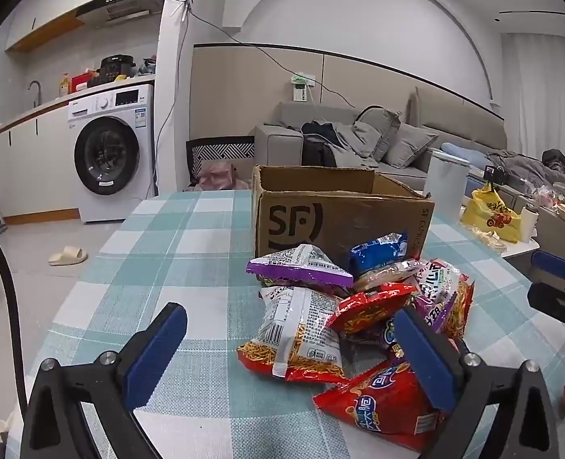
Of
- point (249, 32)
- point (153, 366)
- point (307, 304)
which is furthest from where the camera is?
point (249, 32)

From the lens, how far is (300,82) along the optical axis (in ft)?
7.78

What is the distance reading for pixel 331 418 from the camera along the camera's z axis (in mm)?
167

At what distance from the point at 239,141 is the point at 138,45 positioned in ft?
5.23

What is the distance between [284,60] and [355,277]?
2746 millimetres

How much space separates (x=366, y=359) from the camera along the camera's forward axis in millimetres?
215

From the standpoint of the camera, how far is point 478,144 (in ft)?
8.48

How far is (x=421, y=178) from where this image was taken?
1.86 m

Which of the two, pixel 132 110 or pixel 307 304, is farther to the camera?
pixel 132 110

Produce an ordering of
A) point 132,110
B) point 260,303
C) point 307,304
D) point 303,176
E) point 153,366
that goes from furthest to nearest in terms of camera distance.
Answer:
point 132,110 → point 303,176 → point 260,303 → point 307,304 → point 153,366

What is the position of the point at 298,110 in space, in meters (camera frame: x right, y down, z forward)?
(0.161, -1.254, 2.419)

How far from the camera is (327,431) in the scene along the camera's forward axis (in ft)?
0.51

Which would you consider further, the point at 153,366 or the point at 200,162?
the point at 200,162

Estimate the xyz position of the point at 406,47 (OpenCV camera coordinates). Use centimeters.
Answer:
(155.1, -234.2, 224.7)

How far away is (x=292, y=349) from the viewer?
0.606 feet

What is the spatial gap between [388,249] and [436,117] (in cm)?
321.6

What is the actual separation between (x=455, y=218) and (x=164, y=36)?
2.38 m

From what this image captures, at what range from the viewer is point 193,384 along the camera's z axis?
0.641 ft

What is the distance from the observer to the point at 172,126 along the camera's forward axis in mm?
1760

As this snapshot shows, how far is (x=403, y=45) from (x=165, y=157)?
3.07 meters

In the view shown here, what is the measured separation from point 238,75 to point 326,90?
38.48 inches

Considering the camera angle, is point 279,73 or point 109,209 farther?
point 279,73

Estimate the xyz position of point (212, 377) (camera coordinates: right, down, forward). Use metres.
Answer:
(-0.070, 0.144, 0.207)
